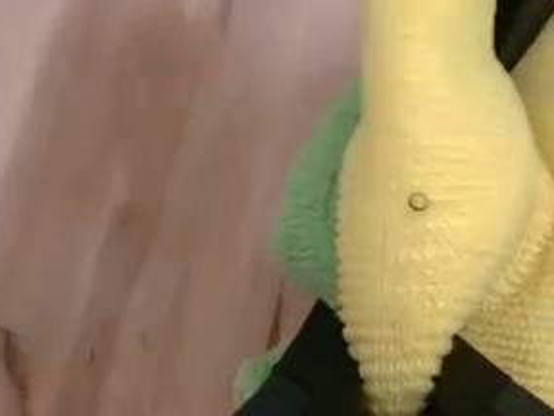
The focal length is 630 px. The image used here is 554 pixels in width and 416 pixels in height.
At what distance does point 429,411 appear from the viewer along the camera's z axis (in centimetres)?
7.0

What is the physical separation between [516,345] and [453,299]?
30 millimetres

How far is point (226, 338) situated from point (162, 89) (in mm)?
91

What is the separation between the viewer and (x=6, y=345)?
19.5 centimetres

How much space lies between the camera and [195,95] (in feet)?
0.76

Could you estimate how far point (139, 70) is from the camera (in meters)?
0.23

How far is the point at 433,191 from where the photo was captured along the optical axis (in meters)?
0.08

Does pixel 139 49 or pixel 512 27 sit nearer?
pixel 512 27

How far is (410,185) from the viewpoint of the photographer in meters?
0.08

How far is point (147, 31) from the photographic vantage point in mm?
231

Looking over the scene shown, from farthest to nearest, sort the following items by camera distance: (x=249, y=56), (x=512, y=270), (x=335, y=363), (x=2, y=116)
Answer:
1. (x=249, y=56)
2. (x=2, y=116)
3. (x=512, y=270)
4. (x=335, y=363)

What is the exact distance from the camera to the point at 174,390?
0.682ft

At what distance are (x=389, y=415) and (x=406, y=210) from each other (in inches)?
1.04

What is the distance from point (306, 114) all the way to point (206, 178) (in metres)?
0.05

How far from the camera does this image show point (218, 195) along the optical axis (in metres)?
0.23

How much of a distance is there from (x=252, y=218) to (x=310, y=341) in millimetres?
148

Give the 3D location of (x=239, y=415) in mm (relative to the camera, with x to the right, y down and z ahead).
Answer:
(-4, 21, 65)

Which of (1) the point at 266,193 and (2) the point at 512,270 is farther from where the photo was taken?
(1) the point at 266,193

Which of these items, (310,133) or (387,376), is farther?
(310,133)

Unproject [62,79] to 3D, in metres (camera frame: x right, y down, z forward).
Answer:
(-0.073, -0.044, 0.218)

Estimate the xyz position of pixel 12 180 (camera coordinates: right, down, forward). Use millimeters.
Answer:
(-85, -9, 206)

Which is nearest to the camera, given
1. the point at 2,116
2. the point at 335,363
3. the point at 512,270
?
the point at 335,363

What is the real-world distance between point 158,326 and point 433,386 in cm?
15.1
